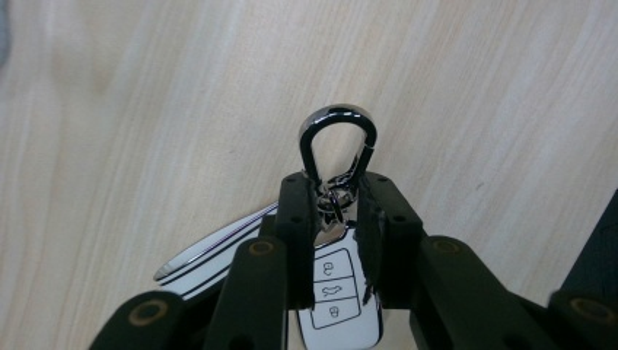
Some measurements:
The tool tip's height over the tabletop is four centimetres.
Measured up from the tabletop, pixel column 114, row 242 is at zero centimetres.
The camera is fifteen centimetres above the tabletop.
